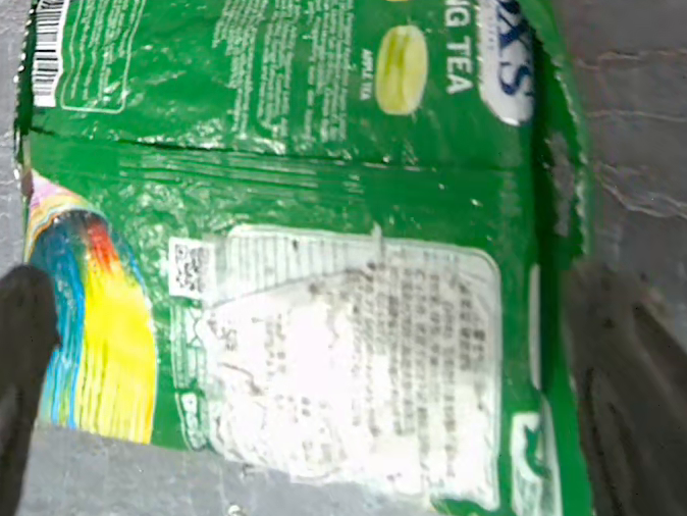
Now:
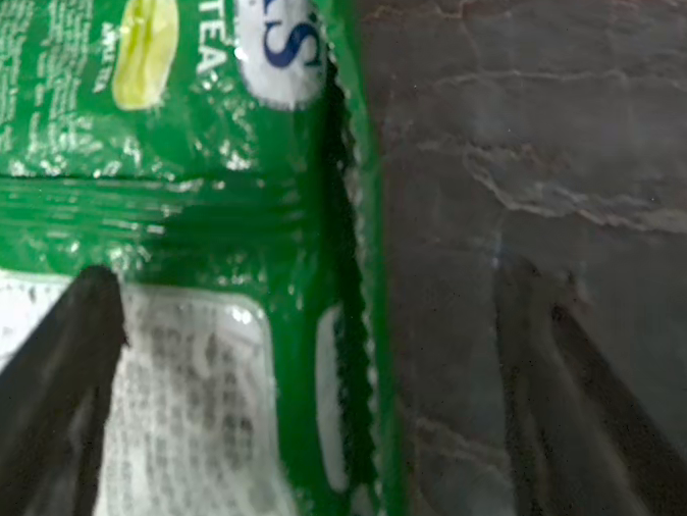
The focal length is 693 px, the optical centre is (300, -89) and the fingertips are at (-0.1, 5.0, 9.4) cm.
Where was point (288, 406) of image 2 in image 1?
[511, 324]
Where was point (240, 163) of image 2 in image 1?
[480, 159]
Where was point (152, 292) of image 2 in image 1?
[403, 244]
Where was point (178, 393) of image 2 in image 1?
[423, 314]
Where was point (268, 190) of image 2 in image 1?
[500, 179]
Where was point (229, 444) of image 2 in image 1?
[464, 348]
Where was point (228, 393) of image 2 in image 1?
[465, 313]
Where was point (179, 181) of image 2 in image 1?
[433, 169]
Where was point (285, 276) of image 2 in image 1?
[514, 238]
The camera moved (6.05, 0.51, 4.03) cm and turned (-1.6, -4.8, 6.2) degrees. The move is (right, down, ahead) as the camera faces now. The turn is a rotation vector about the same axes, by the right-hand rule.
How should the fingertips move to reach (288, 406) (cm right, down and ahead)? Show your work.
In image 1: (511, 324)
Lens distortion: small
With the camera's turn undone = (511, 324) rotated by (1.6, 4.8, -6.2) degrees = (616, 282)
Parallax in x = 616 - 288 = 328 px
Pixels from centre = 616 - 300 = 316 px
Depth = (focal length · move right - pixels from centre · move ahead) / parallax = (693 · 6.05 - 316 · 4.03) / 328 = (4192.65 - 1273.48) / 328 = 2919.17 / 328 = 8.9 cm
Right of the camera ≈ -0.2 cm
Down from the camera ≈ 6.0 cm
Offset = (right, down, depth) - fingertips = (-0.2, 6.0, 8.9) - (-0.1, 5.0, 9.4) = (-0.1, 1.0, -0.5) cm
If I closed now, would that point be between the fingertips? yes
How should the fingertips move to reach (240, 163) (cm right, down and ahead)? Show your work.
In image 1: (480, 159)
Lens distortion: small
With the camera's turn undone = (480, 159) rotated by (1.6, 4.8, -6.2) degrees = (567, 120)
Parallax in x = 567 - 240 = 327 px
Pixels from centre = 567 - 300 = 267 px
Depth = (focal length · move right - pixels from centre · move ahead) / parallax = (693 · 6.05 - 267 · 4.03) / 327 = (4192.65 - 1076.01) / 327 = 3116.64 / 327 = 9.5 cm
Right of the camera ≈ -0.8 cm
Down from the camera ≈ 3.2 cm
Offset = (right, down, depth) - fingertips = (-0.8, 3.2, 9.5) - (-0.1, 5.0, 9.4) = (-0.7, -1.8, 0.1) cm
If I closed now, would that point be between the fingertips? maybe
